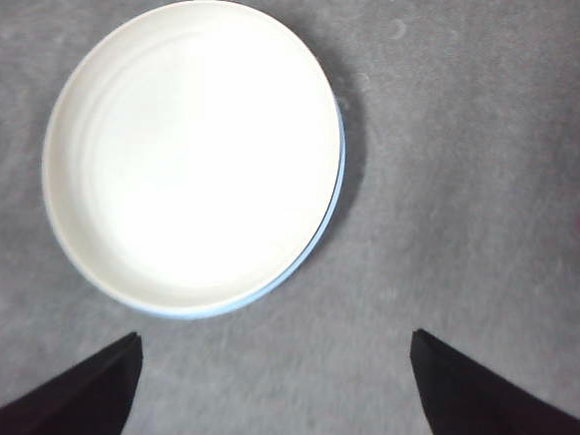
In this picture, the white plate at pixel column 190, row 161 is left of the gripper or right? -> left
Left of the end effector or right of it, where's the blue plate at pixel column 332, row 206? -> right
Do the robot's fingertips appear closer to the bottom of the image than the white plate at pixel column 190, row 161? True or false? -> true
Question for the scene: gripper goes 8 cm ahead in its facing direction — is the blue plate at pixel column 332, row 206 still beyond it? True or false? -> true
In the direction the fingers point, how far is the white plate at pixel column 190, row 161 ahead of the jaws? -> approximately 0.214 m
